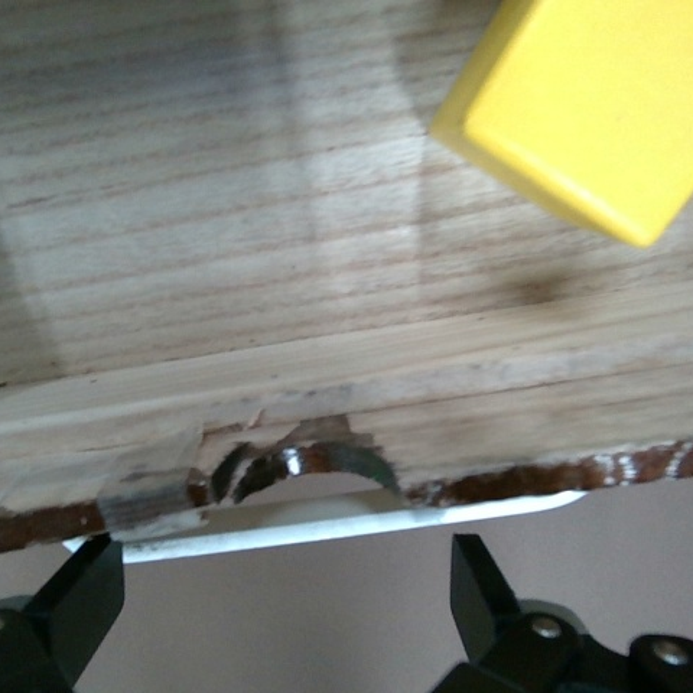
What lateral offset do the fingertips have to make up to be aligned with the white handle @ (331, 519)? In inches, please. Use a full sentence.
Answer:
The off-center distance of the white handle @ (331, 519) from the gripper centerline is 0.5in to the right.
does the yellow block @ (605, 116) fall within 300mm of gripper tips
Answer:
yes
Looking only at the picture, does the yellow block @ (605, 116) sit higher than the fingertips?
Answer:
Yes.
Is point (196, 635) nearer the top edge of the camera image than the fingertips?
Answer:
No.
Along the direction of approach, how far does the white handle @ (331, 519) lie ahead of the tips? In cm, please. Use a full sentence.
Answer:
Counting only the direction the gripper points, the white handle @ (331, 519) is ahead of the jaw tips by 0.9cm.
